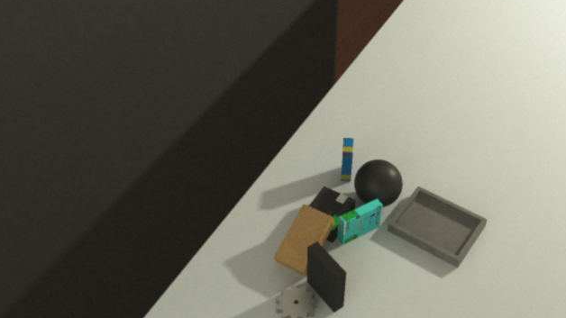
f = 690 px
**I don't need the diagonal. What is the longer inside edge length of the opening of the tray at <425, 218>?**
93 millimetres

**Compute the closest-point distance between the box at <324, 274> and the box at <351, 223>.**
61 millimetres

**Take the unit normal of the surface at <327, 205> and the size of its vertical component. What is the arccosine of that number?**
0 degrees

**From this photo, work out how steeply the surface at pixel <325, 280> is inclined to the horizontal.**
90 degrees

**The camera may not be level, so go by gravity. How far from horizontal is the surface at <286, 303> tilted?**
0 degrees

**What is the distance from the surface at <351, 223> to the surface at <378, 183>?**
69 millimetres

